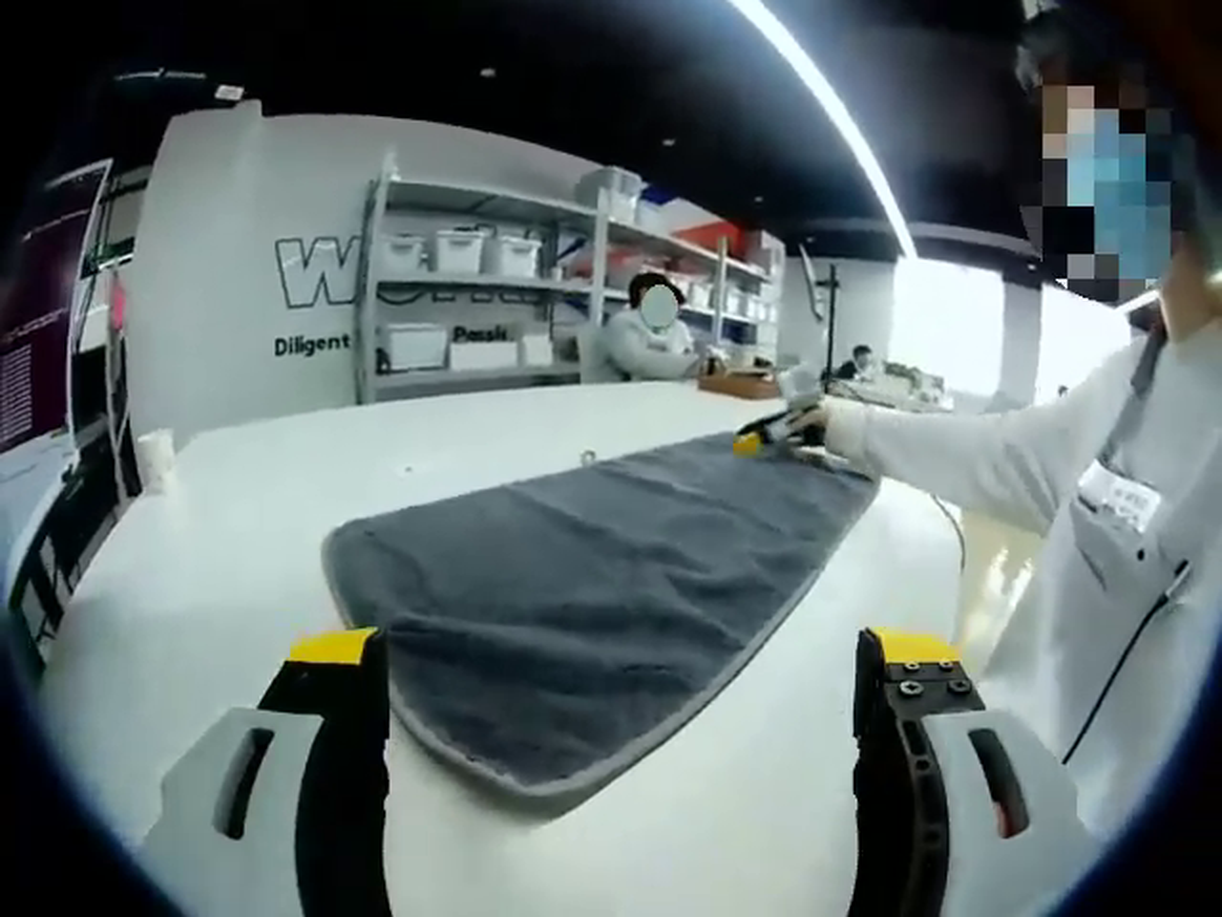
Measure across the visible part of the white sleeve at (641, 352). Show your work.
Real size ~ 42.3 cm
Opposite edges: (604, 331), (684, 377)
Size in the image = sqrt((684 - 604)**2 + (377 - 331)**2) = 92 px
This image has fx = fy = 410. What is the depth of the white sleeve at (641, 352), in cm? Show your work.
Depth = focal length * real size / size in the image = 410 * 42.3 / 92 = 188.5 cm
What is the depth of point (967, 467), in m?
0.382
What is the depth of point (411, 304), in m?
2.347
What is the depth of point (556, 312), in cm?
313.1
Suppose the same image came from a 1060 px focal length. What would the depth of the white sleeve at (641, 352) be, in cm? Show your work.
Depth = focal length * real size / size in the image = 1060 * 42.3 / 92 = 487.4 cm
